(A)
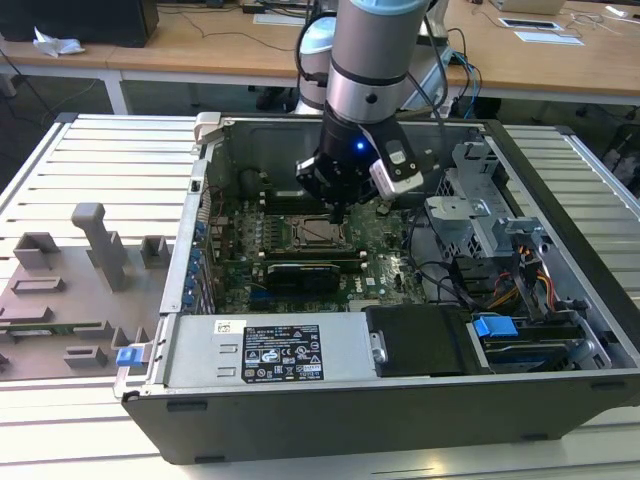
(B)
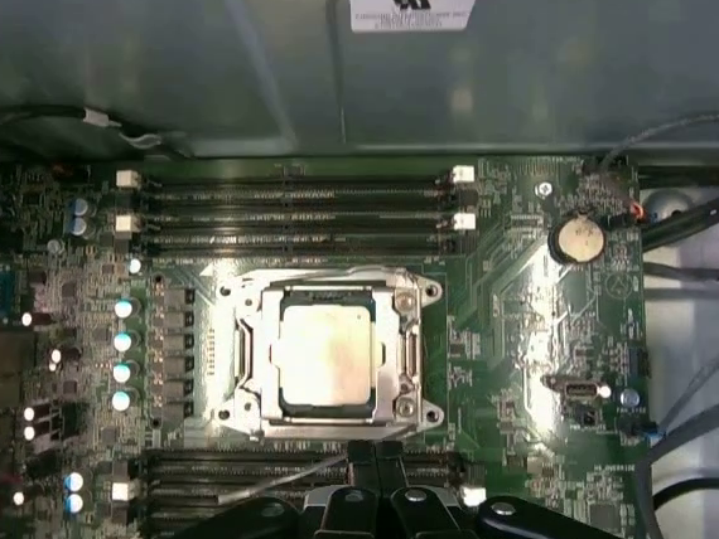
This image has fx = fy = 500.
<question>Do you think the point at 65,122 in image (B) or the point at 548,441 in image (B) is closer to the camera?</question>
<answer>the point at 65,122 in image (B)</answer>
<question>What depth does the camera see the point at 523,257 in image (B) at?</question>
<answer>0.230 m</answer>
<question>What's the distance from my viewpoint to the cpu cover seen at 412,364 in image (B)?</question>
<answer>0.220 m</answer>
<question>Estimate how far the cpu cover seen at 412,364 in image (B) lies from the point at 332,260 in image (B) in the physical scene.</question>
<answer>0.059 m</answer>
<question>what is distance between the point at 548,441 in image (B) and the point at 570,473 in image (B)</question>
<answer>0.016 m</answer>
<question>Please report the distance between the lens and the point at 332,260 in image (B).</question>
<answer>0.229 m</answer>
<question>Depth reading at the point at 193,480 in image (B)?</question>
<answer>0.219 m</answer>
